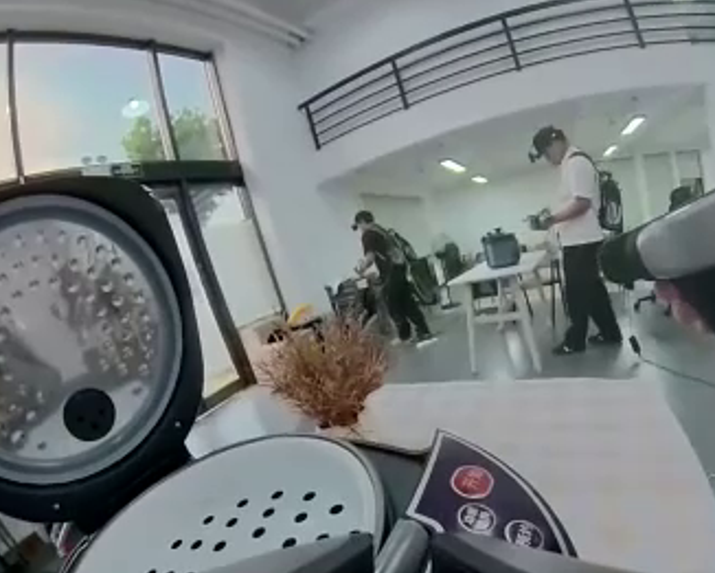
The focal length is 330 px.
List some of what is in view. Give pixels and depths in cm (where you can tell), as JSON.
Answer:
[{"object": "control panel", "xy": [487, 492]}, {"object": "white perforated inner plate", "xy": [235, 514], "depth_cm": 20.2}]

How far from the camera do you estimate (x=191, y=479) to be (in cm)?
22.3

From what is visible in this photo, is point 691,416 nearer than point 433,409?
No

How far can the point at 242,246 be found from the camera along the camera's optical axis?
436.9 centimetres

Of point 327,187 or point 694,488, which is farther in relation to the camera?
point 327,187

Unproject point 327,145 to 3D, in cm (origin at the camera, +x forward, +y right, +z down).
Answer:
(518.6, -47.1, -216.6)

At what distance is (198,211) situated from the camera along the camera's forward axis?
12.849ft

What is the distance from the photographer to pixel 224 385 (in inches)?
144.19

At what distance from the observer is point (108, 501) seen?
0.228 m

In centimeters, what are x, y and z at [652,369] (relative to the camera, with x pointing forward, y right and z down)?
(170.8, 201.7, 45.9)

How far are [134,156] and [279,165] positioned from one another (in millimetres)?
1893

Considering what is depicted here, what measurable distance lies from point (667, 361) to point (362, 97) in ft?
15.880

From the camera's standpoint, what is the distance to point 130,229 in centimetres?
29.1

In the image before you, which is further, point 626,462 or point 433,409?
point 433,409

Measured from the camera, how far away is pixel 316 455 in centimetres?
21.3

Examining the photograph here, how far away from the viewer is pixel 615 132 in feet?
14.262

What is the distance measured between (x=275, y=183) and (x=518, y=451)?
15.394ft

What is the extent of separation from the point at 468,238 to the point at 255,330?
380.7 cm
